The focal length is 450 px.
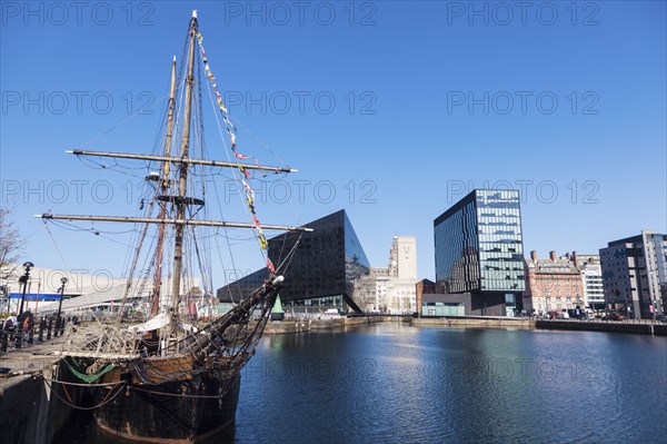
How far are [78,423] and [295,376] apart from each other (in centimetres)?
2083

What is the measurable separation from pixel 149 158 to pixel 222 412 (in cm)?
1587

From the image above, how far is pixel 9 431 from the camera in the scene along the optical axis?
45.0 ft

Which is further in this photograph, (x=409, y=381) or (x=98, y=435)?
(x=409, y=381)

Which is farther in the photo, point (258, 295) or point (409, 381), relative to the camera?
point (409, 381)

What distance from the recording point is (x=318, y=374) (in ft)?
139

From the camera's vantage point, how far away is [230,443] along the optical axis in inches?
853

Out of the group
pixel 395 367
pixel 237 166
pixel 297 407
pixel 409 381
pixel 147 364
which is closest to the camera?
pixel 147 364

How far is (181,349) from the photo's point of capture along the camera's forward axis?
69.8 feet

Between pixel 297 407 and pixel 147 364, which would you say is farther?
pixel 297 407

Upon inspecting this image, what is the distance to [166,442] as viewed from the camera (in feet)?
65.5

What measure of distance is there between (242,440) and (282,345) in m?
48.8

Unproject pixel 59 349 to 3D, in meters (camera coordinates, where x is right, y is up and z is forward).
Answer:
(-12.84, -5.99, 21.20)

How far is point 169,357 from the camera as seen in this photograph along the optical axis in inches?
779

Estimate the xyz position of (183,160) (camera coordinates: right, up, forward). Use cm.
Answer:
(-901, 368, 2727)

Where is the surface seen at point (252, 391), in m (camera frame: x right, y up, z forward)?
(-6.15, -12.89, 34.53)

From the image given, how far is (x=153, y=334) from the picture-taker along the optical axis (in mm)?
23891

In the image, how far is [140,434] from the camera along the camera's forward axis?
20.3 m

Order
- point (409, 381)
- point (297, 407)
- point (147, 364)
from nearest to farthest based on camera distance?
point (147, 364)
point (297, 407)
point (409, 381)

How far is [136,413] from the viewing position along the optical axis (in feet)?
66.9

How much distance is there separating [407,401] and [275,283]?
16.3 meters

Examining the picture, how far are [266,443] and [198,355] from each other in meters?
5.54

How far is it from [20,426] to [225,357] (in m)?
10.1
